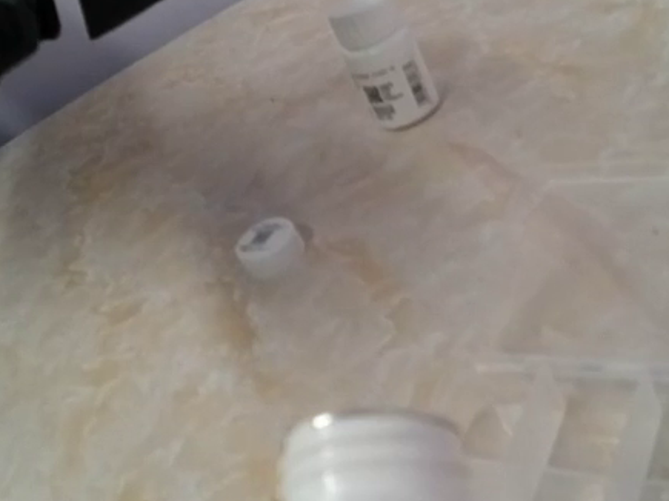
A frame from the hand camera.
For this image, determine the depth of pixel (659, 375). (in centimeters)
The estimated depth of pixel (659, 375) from the camera is 18.8 centimeters.
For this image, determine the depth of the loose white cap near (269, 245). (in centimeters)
The estimated depth of the loose white cap near (269, 245) from the camera is 30.1 centimeters.
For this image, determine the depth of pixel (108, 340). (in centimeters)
The estimated depth of pixel (108, 340) from the camera is 32.2 centimeters.
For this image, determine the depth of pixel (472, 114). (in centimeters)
The estimated depth of pixel (472, 114) from the camera is 33.3 centimeters.
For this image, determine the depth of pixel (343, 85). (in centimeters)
The estimated depth of pixel (343, 85) from the camera is 42.0 centimeters.
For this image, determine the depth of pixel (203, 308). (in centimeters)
The estimated depth of pixel (203, 308) from the camera is 30.7 centimeters.
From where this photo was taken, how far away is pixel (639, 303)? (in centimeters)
From where the picture was taken, pixel (639, 303) is about 20.9 centimeters away.
